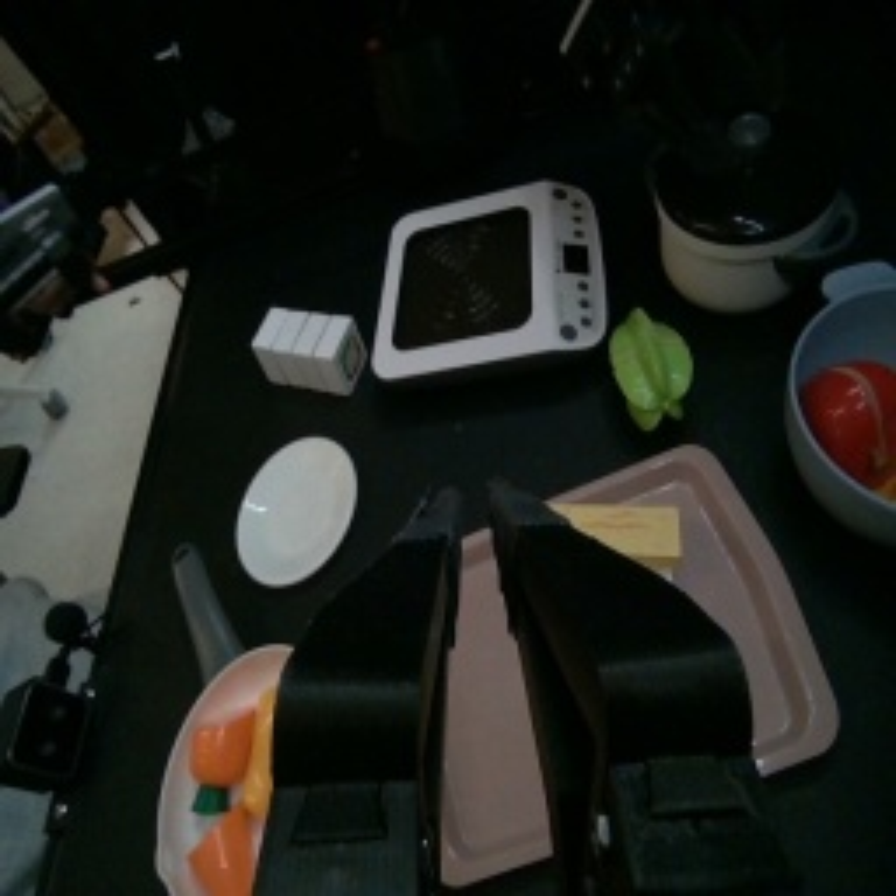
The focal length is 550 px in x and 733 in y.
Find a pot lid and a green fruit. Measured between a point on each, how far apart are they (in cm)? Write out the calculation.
Pot lid: at (771, 183), depth ≈ 35.7 cm
Green fruit: at (652, 365), depth ≈ 36.0 cm
Offset across the image ≈ 11.9 cm
Depth offset = 36.0 - 35.7 = 0.3 cm
Total distance = √(offset across the image² + depth offset²) = √(11.9² + 0.3²) = 11.9 cm
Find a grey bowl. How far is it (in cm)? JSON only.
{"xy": [859, 316], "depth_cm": 32.8}
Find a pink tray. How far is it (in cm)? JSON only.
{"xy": [491, 799], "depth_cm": 29.6}
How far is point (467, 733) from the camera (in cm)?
31.5
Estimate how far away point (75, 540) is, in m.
1.51
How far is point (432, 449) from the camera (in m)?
0.42
